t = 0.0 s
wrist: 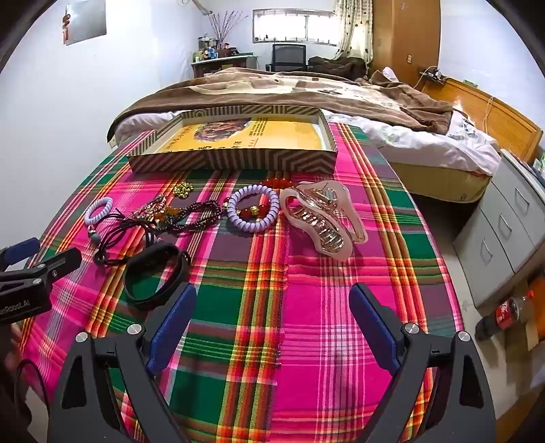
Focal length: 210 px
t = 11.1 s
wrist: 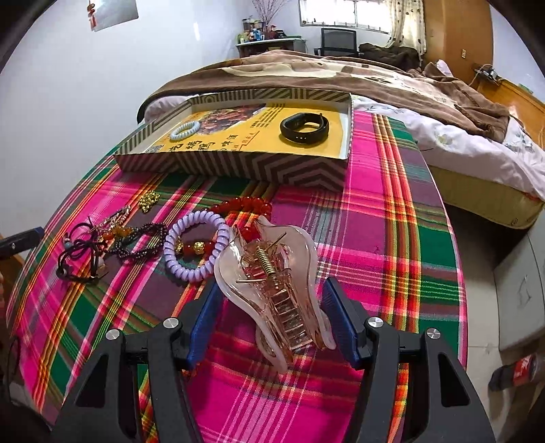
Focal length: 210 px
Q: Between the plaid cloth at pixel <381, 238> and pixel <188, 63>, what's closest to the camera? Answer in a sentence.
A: I'd say the plaid cloth at pixel <381, 238>.
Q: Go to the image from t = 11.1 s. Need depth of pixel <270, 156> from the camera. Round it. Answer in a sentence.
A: I'd estimate 0.17 m.
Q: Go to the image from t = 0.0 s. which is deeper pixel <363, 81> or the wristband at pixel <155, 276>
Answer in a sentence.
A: Pixel <363, 81> lies farther out.
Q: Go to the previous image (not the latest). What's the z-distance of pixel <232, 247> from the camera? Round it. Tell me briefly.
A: Roughly 0.19 m.
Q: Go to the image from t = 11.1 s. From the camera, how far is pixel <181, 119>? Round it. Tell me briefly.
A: Estimated at 0.36 m.
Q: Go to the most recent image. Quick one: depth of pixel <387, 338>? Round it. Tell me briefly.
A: About 0.06 m from the camera.
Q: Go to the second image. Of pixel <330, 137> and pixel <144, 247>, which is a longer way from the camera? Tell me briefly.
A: Looks like pixel <330, 137>.
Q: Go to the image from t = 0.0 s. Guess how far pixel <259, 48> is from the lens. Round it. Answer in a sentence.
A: The camera is 2.00 m from pixel <259, 48>.
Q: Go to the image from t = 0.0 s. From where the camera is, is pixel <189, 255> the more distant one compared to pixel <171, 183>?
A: No
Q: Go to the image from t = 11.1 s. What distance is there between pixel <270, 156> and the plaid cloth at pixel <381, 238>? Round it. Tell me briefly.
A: Straight line: 0.11 m.
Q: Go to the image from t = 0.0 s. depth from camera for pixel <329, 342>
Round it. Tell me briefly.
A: 0.13 m from the camera.
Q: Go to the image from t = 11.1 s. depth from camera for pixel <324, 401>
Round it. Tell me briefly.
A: Roughly 0.08 m from the viewpoint.
